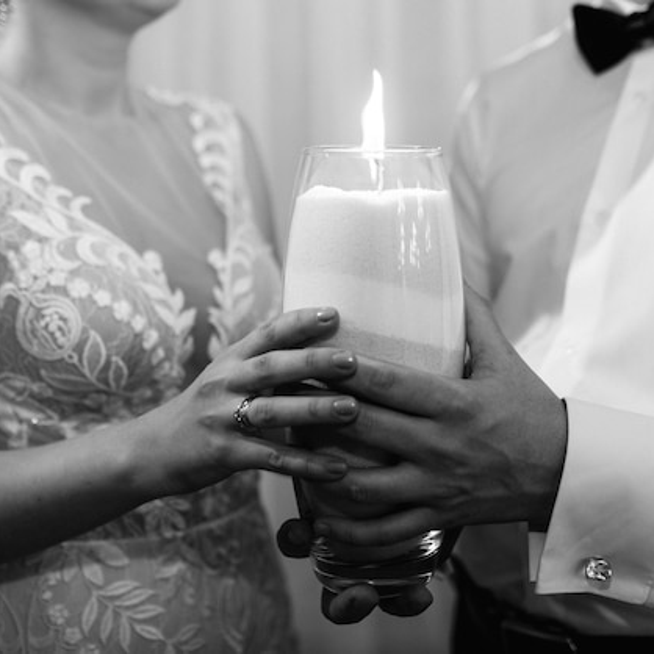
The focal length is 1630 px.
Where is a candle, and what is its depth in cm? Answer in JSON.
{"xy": [377, 301], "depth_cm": 89.7}
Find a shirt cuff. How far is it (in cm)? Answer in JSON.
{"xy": [612, 504], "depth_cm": 101.0}
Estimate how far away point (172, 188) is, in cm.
136.9
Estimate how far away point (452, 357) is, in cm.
93.5
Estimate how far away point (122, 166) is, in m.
1.34
